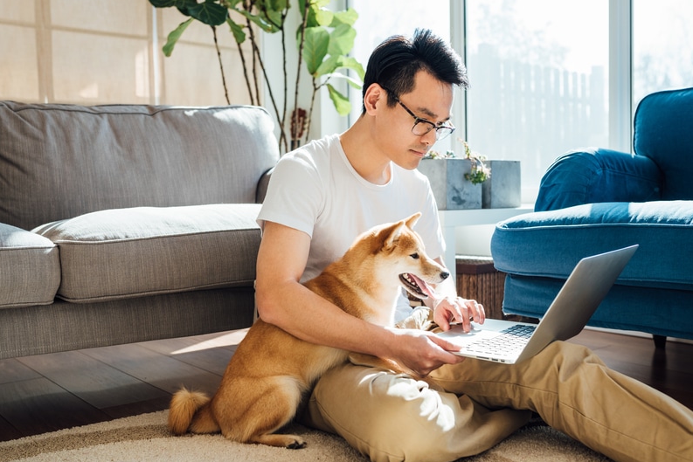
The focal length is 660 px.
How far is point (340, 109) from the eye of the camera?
3.80 meters

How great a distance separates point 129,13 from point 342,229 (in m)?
3.00

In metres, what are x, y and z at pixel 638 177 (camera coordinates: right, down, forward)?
(1.02, -0.19, 2.32)

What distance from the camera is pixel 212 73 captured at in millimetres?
4279

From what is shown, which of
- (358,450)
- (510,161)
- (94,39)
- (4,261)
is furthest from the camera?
(94,39)

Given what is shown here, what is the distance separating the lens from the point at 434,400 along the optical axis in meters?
1.29

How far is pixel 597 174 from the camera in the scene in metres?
2.17

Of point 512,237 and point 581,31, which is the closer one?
point 512,237

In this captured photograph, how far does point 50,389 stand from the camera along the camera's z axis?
207 cm

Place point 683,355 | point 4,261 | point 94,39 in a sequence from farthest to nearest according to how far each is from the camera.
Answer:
point 94,39
point 683,355
point 4,261

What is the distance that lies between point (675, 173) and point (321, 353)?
162 cm

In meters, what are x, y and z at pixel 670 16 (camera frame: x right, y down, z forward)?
(1.38, -0.92, 2.85)

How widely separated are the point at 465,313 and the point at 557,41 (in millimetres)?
2335

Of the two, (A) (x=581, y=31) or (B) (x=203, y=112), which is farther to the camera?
(A) (x=581, y=31)

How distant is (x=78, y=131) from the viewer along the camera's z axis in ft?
7.45

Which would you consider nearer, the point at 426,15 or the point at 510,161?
the point at 510,161

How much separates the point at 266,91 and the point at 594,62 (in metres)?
2.15

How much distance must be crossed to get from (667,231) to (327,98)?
3255 millimetres

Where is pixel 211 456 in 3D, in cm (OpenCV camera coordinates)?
(-28, 47, 136)

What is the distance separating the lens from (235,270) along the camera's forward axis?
1.91 m

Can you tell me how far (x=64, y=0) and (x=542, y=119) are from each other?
2.73 m

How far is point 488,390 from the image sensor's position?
4.71 ft

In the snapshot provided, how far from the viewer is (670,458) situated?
1.16 metres
